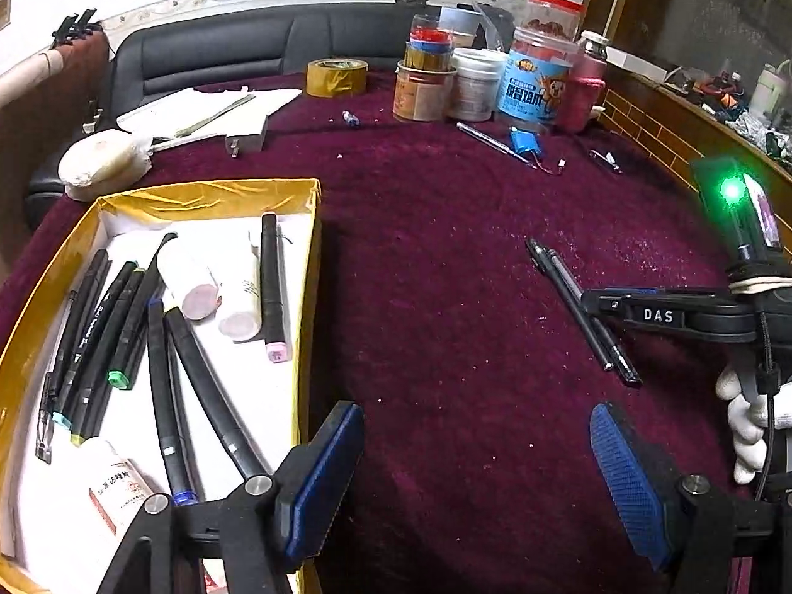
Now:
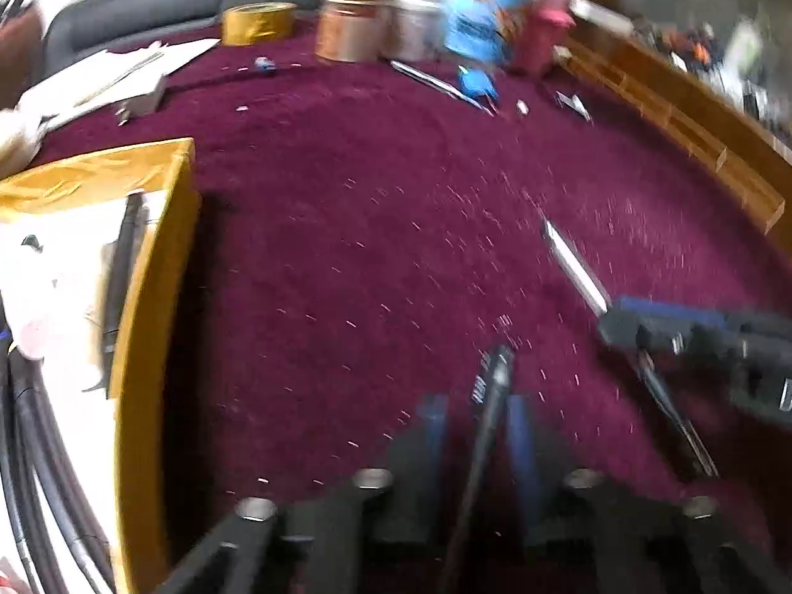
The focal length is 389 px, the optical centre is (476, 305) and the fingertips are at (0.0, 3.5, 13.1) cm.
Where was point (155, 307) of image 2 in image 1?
[309, 293]
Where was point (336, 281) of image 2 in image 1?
[430, 286]
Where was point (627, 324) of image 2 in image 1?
[594, 299]
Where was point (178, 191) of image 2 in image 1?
[316, 215]
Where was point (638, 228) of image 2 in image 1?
[650, 259]
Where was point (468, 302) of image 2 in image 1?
[518, 305]
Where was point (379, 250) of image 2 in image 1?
[457, 269]
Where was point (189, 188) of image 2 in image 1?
[319, 215]
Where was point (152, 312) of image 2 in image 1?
[308, 296]
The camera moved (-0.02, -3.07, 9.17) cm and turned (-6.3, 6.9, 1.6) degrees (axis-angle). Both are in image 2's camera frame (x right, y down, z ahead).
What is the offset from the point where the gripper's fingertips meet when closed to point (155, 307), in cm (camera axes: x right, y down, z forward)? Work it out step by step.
In image 1: (309, 293)
Lens distortion: too large to triangulate
Depth ~ 11.5 cm
Right of the camera ~ -12.7 cm
Down from the camera ~ 0.1 cm
Offset = (right, down, depth) - fingertips = (-12.7, 0.1, 11.5) - (0.0, 3.5, 13.1) = (-12.7, -3.4, -1.6) cm
Would the fingertips close on that exact spot? no
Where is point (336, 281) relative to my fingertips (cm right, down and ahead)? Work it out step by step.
In image 1: (430, 286)
Lens distortion: too large to triangulate
Depth ~ 18.3 cm
Right of the camera ~ -6.9 cm
Down from the camera ~ -1.2 cm
Offset = (right, down, depth) - fingertips = (-6.9, -1.2, 18.3) - (0.0, 3.5, 13.1) = (-6.9, -4.7, 5.2) cm
Would the fingertips close on that exact spot? no
